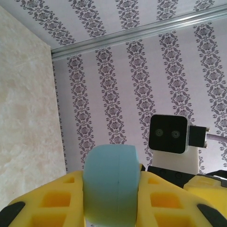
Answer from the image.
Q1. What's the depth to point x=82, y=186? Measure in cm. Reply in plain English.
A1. Looking through the camera, point x=82, y=186 is about 7.8 cm away.

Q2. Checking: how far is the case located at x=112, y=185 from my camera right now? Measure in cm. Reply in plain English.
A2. The camera is separated from the case located at x=112, y=185 by 7.6 cm.

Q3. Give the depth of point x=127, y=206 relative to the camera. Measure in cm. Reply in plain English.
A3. The z-distance from the camera to point x=127, y=206 is 7.4 cm.

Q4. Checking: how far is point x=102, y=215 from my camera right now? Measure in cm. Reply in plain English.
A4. Seen from the camera, point x=102, y=215 lies at a depth of 7.6 cm.

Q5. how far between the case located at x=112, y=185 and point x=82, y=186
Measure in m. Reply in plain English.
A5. In the real scene, the case located at x=112, y=185 and point x=82, y=186 are separated by 0.013 m, point to point.

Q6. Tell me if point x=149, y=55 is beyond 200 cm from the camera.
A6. no

